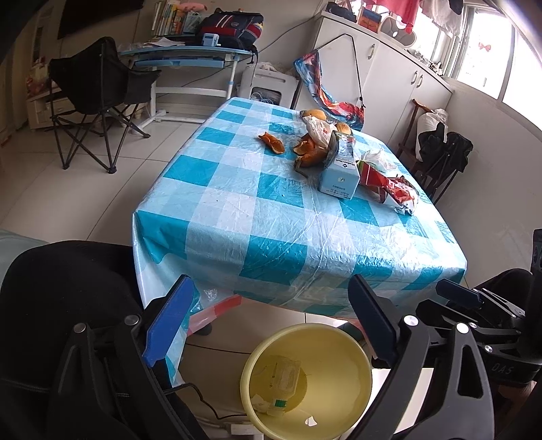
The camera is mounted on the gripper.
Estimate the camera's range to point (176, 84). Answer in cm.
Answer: Estimated at 122.5 cm.
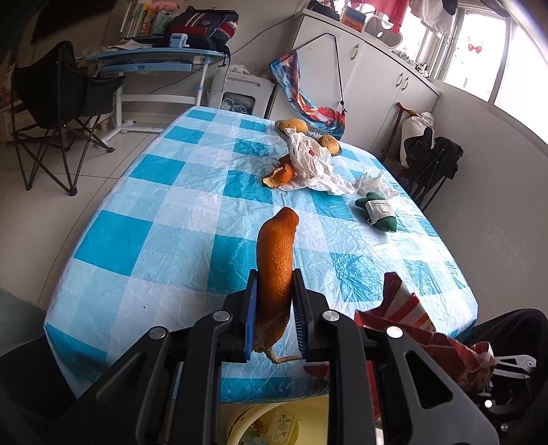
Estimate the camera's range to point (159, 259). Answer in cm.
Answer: Estimated at 13.6 cm.
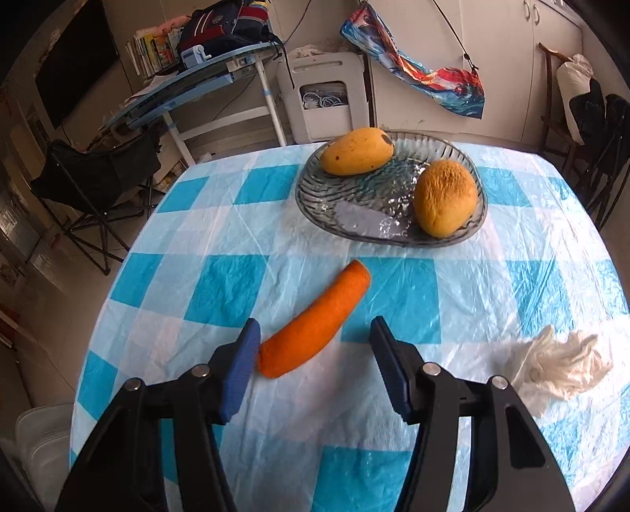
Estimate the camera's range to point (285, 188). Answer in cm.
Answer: Estimated at 20.9 cm.
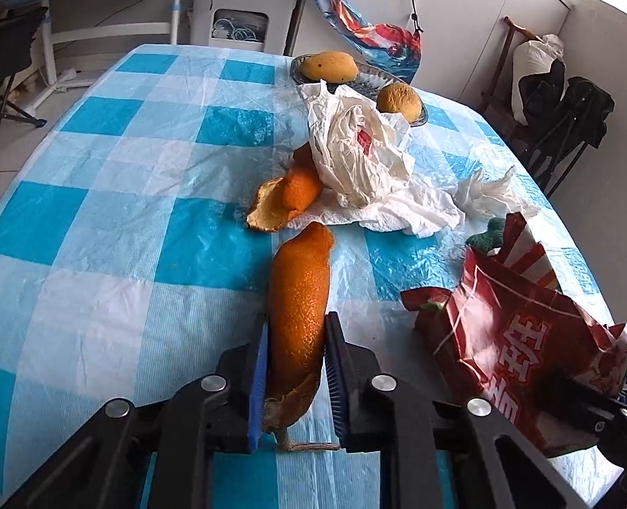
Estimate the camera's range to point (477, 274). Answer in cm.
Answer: Estimated at 14.0 cm.
